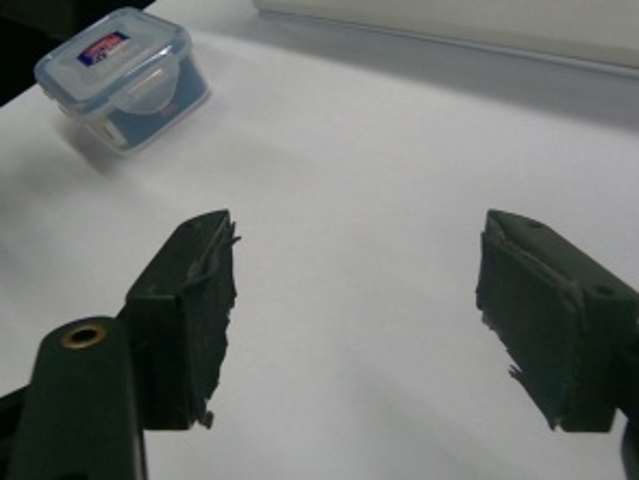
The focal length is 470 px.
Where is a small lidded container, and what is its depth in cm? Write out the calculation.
Location: (124, 79)
Opposite edges: (72, 116), (187, 33)
Apparent span = √((187 − 72)² + (116 − 33)²) = 142 px
Actual span ≈ 9.1 cm
Depth = focal length × actual span / apparent span = 470 × 9.1 / 142 = 30.1 cm
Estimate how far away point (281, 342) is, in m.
0.200
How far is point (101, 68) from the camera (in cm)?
31.5
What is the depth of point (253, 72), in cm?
34.8
